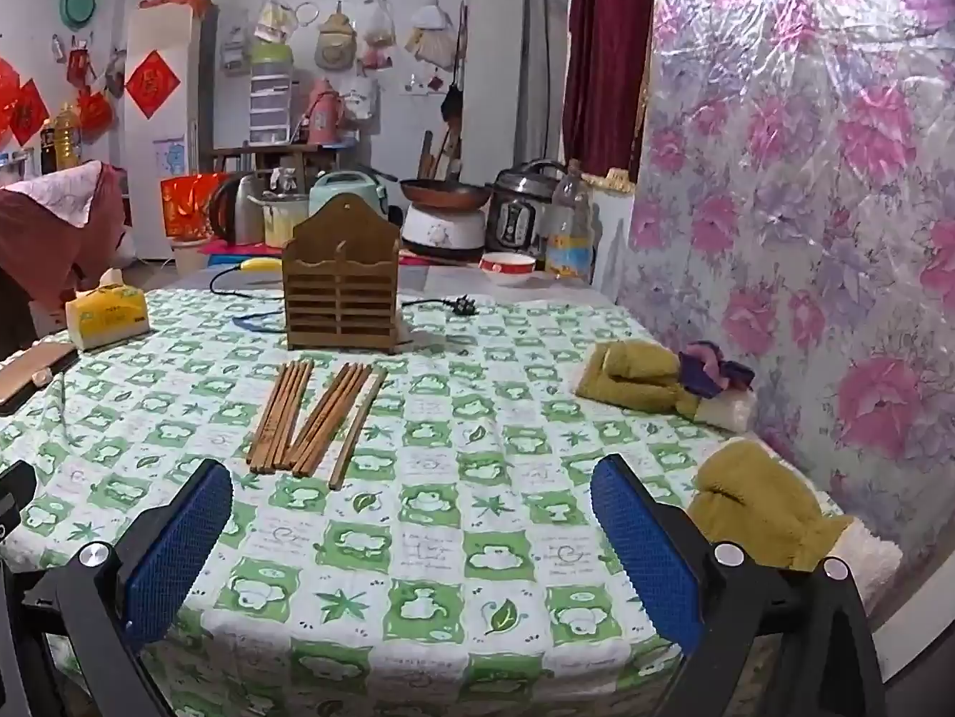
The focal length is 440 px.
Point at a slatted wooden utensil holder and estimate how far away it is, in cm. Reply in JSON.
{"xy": [342, 254], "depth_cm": 52.8}
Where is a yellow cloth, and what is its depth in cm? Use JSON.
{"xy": [751, 500], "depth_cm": 23.1}
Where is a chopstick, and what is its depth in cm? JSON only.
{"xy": [382, 374], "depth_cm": 49.2}
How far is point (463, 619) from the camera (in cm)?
20.6
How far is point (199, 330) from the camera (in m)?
0.593
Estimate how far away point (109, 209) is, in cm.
173.2
